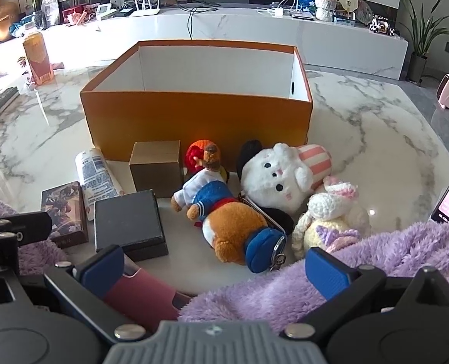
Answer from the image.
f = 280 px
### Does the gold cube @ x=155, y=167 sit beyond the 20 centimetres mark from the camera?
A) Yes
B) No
A) Yes

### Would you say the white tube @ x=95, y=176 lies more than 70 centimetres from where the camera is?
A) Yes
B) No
B) No

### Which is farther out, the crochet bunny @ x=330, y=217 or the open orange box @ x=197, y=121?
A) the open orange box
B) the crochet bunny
A) the open orange box

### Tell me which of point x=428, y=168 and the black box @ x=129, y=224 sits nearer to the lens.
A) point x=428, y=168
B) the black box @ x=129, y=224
B) the black box @ x=129, y=224

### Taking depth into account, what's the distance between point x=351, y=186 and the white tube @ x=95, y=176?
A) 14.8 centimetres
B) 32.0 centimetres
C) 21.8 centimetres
B) 32.0 centimetres

